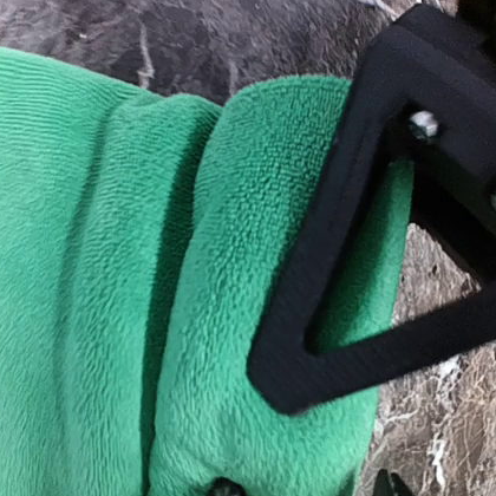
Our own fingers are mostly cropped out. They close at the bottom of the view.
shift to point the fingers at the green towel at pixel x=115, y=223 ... Left: 5 cm / up: 6 cm
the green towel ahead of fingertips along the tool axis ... 3 cm
